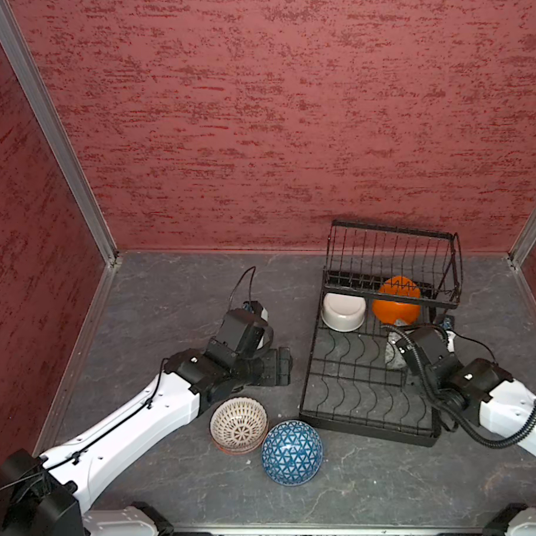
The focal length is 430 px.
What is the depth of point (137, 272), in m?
1.202
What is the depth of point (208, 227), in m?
1.203
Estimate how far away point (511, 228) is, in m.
1.208
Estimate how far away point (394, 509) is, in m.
0.807
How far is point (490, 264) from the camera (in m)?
1.228
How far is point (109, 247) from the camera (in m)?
1.232
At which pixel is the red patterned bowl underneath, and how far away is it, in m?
(228, 449), 0.818 m
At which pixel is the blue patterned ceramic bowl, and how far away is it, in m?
(292, 452), 0.843 m
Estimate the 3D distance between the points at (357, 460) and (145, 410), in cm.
51.2
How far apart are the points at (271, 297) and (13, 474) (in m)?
0.771
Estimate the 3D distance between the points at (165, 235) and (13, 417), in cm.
59.1
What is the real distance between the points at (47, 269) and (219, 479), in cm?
60.5
